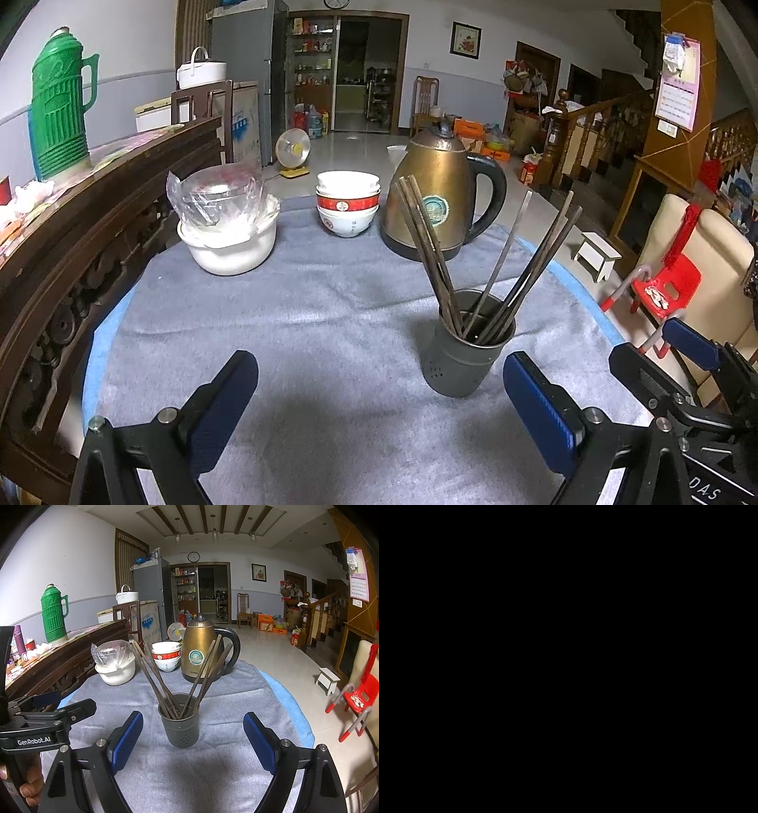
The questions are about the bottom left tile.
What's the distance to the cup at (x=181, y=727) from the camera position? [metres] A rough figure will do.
That's 0.26 m.
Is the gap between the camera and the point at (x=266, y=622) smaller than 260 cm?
Nope.
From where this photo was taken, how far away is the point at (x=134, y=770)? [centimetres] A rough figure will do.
Depth: 24 cm.
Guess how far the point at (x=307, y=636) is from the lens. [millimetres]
Close to 2229 mm.
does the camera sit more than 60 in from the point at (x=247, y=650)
Yep.
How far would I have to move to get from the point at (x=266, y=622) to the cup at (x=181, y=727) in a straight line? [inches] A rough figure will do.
That's roughly 164 in.
